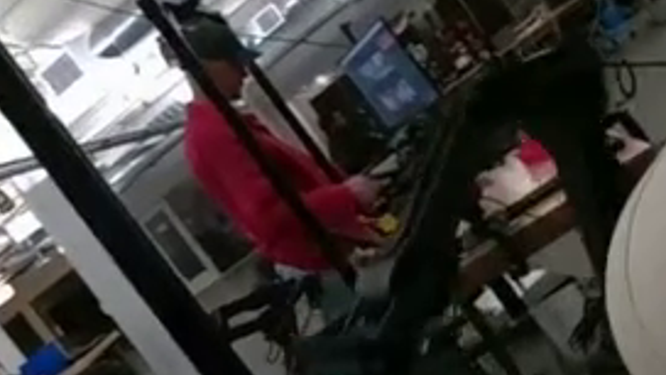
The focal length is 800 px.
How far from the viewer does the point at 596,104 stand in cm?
75.1

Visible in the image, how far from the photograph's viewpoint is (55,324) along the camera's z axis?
4.859m

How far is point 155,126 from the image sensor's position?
4.881 meters

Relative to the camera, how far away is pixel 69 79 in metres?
4.665

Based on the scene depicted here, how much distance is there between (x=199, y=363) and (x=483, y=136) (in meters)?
0.345

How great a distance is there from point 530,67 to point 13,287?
15.297ft

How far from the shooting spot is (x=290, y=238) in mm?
2252

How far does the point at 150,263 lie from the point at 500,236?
4.476ft

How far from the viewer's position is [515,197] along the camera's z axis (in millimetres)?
2189

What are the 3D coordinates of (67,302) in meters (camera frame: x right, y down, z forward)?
(-1.717, 0.735, 4.924)

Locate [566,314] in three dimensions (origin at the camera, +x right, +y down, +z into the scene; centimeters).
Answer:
(85.6, 48.1, 309.1)

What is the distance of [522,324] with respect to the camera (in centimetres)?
322.8

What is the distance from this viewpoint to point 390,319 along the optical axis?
614 mm

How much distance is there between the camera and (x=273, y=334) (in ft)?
7.261

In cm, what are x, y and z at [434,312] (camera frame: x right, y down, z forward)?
(7.7, 9.8, 63.1)

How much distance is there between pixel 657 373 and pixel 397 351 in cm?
33.9
